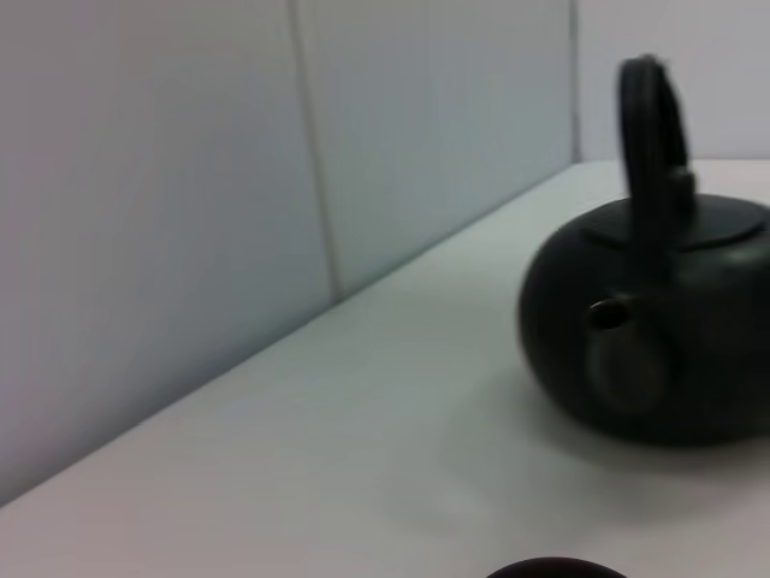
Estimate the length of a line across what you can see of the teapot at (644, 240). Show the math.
Real size ~ 15.5 cm
Endpoints: (644, 57), (644, 441)
Apparent size = 441 - 57 = 384 px
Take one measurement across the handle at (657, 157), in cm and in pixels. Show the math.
Real size ~ 8.9 cm
Endpoints: (649, 55), (667, 275)
Apparent size = sqrt((667 - 649)**2 + (275 - 55)**2) = 221 px
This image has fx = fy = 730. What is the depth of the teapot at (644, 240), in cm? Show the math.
Depth = focal length * real size / apparent size = 730 * 15.5 / 384 = 29.5 cm
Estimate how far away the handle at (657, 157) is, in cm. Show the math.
Depth = focal length * real size / apparent size = 730 * 8.9 / 221 = 29.4 cm
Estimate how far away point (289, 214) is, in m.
0.479
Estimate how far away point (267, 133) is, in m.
0.456
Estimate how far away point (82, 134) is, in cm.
36.3
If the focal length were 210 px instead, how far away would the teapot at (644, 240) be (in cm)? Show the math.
Depth = focal length * real size / apparent size = 210 * 15.5 / 384 = 8.5 cm
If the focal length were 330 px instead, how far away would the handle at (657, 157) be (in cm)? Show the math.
Depth = focal length * real size / apparent size = 330 * 8.9 / 221 = 13.3 cm
